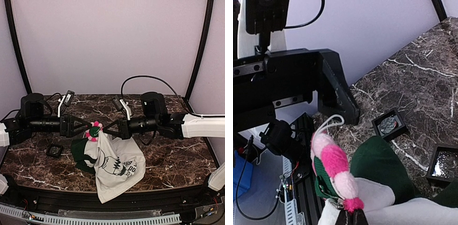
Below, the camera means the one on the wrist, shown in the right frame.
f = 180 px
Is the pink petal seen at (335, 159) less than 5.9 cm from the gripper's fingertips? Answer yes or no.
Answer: yes
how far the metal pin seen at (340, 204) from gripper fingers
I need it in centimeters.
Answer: 1.0 cm
